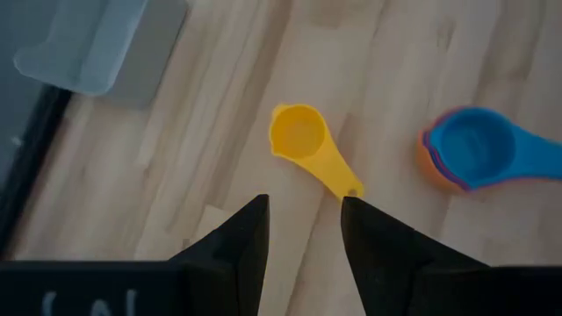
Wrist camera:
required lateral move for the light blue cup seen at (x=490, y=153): right
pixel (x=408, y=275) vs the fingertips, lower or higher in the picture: lower
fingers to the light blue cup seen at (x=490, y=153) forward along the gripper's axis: 175 millimeters
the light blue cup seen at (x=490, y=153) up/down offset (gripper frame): down: 35 millimeters
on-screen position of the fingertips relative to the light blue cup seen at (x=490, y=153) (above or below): below
